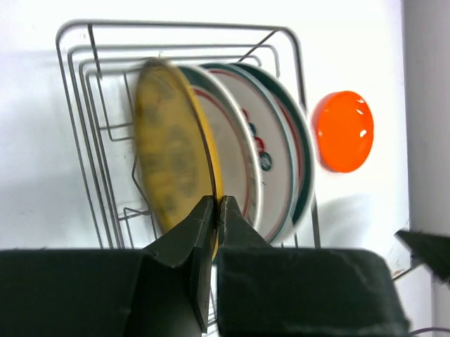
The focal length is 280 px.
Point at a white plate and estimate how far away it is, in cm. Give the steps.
Location: (268, 124)
Opposite edges: (235, 66), (289, 225)
Size in pixels = √((289 - 235)² + (225 - 66)²) = 168 px
True size ≈ 15.1 cm
Distance = focal length · true size / size in pixels = 280 · 15.1 / 168 = 25.2 cm
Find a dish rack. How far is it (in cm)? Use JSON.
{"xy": [102, 53], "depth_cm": 32.4}
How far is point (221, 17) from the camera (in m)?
0.39
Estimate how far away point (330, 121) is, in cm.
48.5
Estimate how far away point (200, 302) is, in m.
0.07
